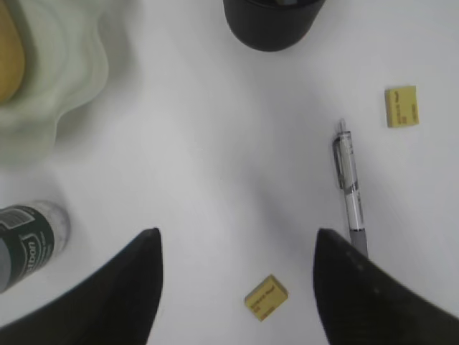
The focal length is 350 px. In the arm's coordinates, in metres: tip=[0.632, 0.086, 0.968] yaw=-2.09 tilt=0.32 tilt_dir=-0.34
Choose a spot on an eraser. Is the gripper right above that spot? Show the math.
Eraser: at (265, 296)
Spot straight below the gripper: (245, 184)
Error right in the image ~ 0.018 m
Error up in the image ~ -0.094 m
Image right, in the arm's axes = (cos(yaw), sin(yaw)) = (cos(-2.09), sin(-2.09)) = (-0.496, -0.868)
Image up, in the arm's axes = (-sin(yaw), cos(yaw)) = (0.868, -0.496)
Move = error right * image right + error up * image up = 0.018 * (-0.496, -0.868) + (-0.094) * (0.868, -0.496) = (-0.091, 0.031) m
Target = tip + move = (0.632, 0.086) + (-0.091, 0.031) = (0.541, 0.117) m
Distance to move = sqrt((-0.091)**2 + 0.031**2) = 0.096 m
Lined up (within 0.02 m)? 0.096 >= 0.02, so no
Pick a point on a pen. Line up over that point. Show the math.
Pen: at (349, 187)
Spot straight below the gripper: (245, 184)
Error right in the image ~ 0.086 m
Error up in the image ~ 0.000 m
Image right, in the arm's axes = (cos(yaw), sin(yaw)) = (cos(-2.09), sin(-2.09)) = (-0.496, -0.868)
Image up, in the arm's axes = (-sin(yaw), cos(yaw)) = (0.868, -0.496)
Move = error right * image right + error up * image up = 0.086 * (-0.496, -0.868) + 0.000 * (0.868, -0.496) = (-0.043, -0.075) m
Target = tip + move = (0.632, 0.086) + (-0.043, -0.075) = (0.589, 0.011) m
Distance to move = sqrt((-0.043)**2 + (-0.075)**2) = 0.086 m
Already lined up (within 0.02 m)? 0.086 >= 0.02, so no
